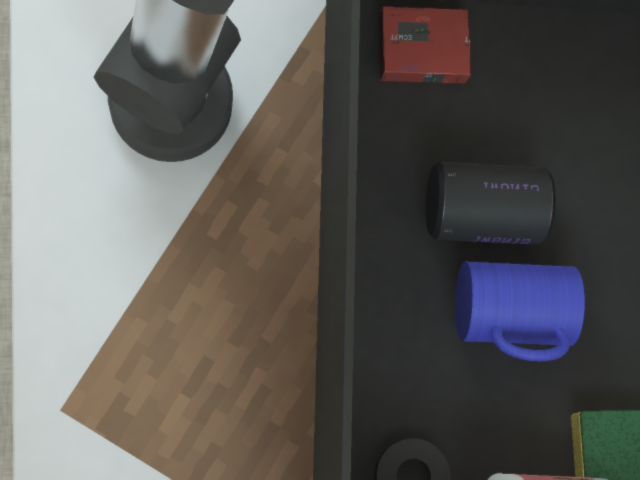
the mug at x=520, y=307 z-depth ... 1040 millimetres
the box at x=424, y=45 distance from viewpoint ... 1139 millimetres
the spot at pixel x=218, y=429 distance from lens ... 1062 millimetres
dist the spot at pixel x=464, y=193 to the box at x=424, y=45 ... 173 millimetres
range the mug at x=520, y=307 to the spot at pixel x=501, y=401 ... 107 millimetres
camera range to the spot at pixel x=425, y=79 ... 1149 millimetres
